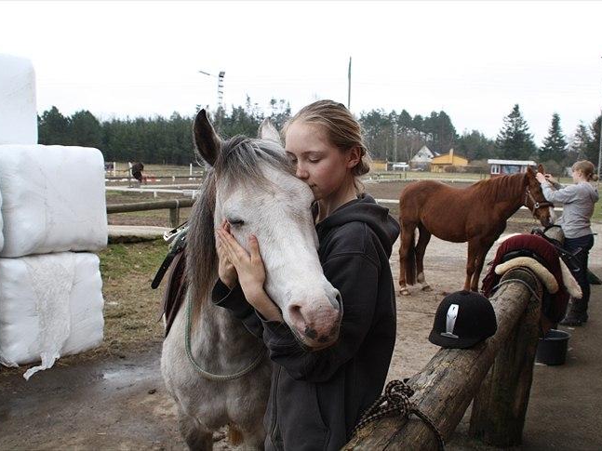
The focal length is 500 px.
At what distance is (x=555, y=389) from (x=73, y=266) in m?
4.20

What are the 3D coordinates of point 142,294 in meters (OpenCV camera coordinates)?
(-2.00, 0.87, 6.36)

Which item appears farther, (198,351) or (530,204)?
(530,204)

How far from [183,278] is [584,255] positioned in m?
5.41

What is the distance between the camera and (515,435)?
3145 millimetres

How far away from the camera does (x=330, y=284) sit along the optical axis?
46.6 inches

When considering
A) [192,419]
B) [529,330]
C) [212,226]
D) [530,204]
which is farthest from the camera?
[530,204]

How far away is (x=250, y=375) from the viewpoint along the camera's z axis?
2064 millimetres

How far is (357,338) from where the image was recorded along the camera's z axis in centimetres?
119

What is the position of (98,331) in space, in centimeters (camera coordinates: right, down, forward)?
(-190, 99, 471)

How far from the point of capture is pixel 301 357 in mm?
1206

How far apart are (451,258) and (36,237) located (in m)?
8.30

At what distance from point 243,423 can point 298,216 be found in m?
1.15

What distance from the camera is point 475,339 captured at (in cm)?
194

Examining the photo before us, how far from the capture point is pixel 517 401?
3120 mm

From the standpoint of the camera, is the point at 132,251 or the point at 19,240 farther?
the point at 132,251

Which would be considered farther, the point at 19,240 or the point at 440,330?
the point at 19,240

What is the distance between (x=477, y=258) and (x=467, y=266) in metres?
0.20

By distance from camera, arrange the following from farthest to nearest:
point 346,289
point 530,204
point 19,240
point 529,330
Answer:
point 530,204 → point 19,240 → point 529,330 → point 346,289

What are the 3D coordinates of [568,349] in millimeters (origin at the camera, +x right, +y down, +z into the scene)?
(2736, 1263, 5036)

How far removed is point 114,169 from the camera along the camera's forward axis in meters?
33.3

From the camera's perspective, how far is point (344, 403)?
1.26 m

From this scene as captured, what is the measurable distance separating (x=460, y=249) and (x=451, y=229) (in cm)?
423
